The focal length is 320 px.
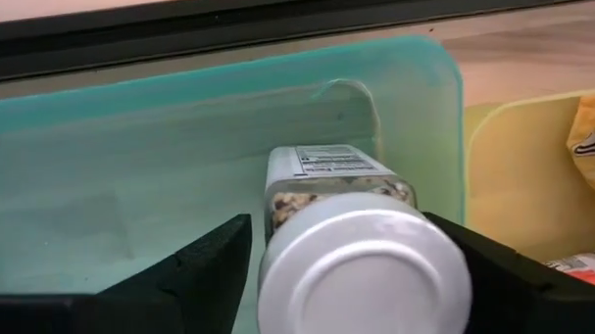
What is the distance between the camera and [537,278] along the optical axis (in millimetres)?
61

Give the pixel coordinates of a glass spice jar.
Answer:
(334, 191)

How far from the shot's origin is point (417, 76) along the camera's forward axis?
16.1cm

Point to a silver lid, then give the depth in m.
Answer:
[363,278], 0.063 m

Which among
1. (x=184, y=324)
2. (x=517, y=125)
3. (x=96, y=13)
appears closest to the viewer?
(x=184, y=324)

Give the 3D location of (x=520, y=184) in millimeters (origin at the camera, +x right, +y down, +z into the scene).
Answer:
(129, 10, 179)

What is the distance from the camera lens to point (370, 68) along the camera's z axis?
15.9cm

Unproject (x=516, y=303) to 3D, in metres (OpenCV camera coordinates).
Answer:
(0.044, 0.027, 0.061)

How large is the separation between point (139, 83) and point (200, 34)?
1.52 inches

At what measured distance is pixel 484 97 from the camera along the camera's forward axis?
167mm

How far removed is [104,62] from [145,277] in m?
0.12

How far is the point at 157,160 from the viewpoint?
0.521 feet

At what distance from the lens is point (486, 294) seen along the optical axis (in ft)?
0.23

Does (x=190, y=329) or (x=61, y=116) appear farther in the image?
(x=61, y=116)

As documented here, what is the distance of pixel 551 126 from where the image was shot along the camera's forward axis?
17.3 centimetres

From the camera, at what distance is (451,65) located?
0.16 metres

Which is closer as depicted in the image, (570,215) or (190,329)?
(190,329)

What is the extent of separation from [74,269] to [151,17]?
134 mm

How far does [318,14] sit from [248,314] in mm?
161
